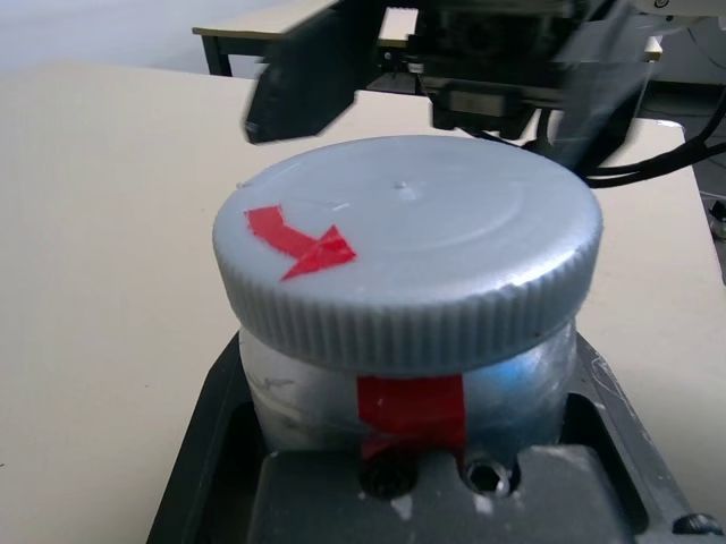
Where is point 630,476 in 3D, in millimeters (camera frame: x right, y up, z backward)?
(38, -29, -64)

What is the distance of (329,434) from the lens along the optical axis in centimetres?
6.8

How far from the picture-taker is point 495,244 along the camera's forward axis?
63 mm

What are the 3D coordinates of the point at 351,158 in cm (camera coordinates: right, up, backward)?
(-0.2, 2.3, -8.8)

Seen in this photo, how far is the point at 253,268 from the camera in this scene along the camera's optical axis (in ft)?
0.20

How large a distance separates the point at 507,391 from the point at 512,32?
0.13 meters

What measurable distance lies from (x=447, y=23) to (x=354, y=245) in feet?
0.41

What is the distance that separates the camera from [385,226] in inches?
2.67

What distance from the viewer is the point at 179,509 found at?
2.53 inches

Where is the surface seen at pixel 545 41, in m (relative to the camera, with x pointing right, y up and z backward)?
(0.059, 0.076, -0.144)

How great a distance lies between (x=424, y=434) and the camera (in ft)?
0.21

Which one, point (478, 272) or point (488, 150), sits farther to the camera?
point (488, 150)

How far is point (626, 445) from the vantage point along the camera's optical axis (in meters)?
0.07

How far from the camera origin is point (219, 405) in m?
0.08

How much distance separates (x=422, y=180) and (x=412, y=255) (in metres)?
0.02

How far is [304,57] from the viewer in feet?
0.45

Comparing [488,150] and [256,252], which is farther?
[488,150]

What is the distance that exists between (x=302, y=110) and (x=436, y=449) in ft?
0.38
